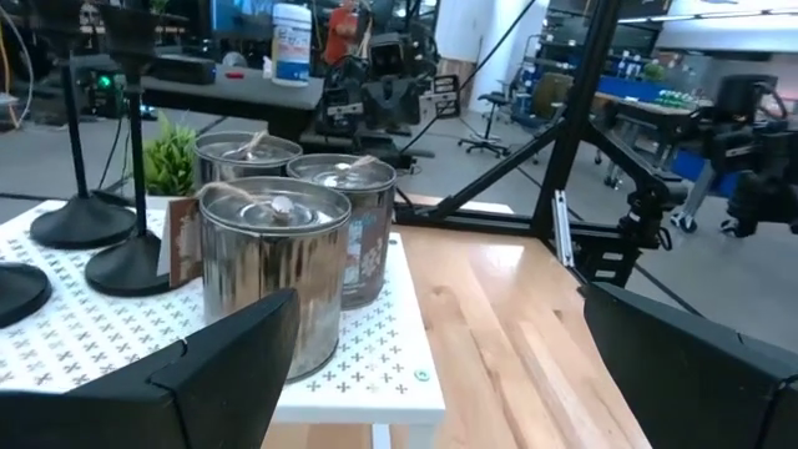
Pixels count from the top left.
<question>Which one's closer to my fingers, the tag at (181, 251) or the round dark-rimmed holder at (90, 225)?
Options: the tag | the round dark-rimmed holder</question>
<answer>the tag</answer>
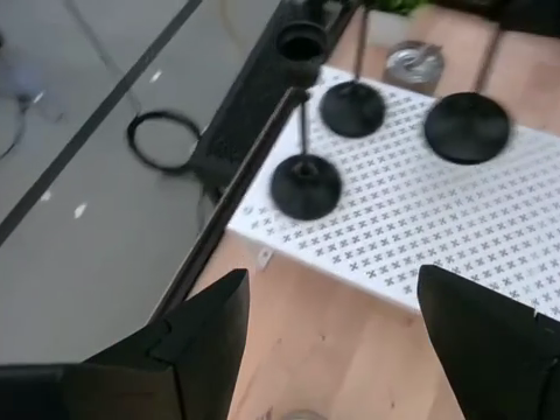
<question>Which one's closer to my fingers, the black holder at (307, 180) or the smooth white perforated board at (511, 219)?
Options: the black holder | the smooth white perforated board</question>
<answer>the black holder</answer>
